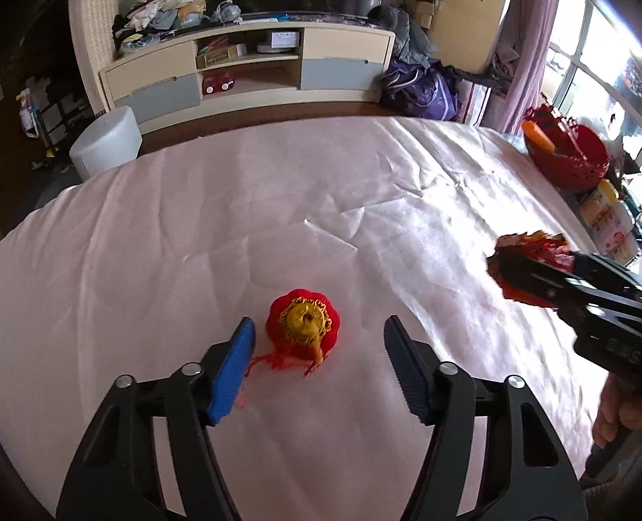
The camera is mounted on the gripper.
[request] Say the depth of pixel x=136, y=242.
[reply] 15.4 cm.
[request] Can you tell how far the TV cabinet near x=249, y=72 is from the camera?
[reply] 106.7 cm.
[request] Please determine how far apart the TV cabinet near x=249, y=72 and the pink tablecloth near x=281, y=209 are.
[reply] 139.8 cm.
